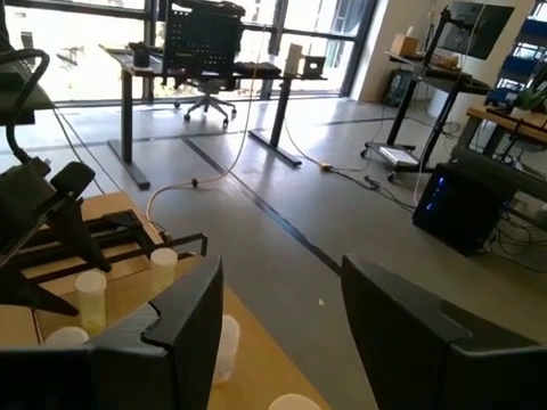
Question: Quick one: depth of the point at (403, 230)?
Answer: about 2.73m

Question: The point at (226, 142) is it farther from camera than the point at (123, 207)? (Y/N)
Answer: Y

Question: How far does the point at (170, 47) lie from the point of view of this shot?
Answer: about 2.06m

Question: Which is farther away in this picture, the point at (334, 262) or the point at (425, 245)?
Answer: the point at (425, 245)

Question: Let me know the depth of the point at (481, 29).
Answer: about 2.88m

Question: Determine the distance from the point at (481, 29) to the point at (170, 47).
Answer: about 2.37m

